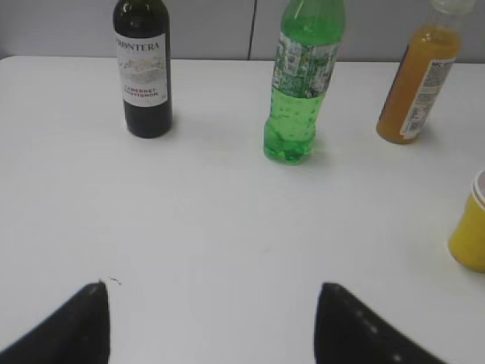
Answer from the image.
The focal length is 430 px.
- The green bottle is where the paper cup has to end up. Which way does it move, left or right?
- Left.
- Which vertical direction in the image leads the gripper away from the green bottle?
- Down.
- With the paper cup as the fixed target, is the green bottle moved down or up in the image?
- Down.
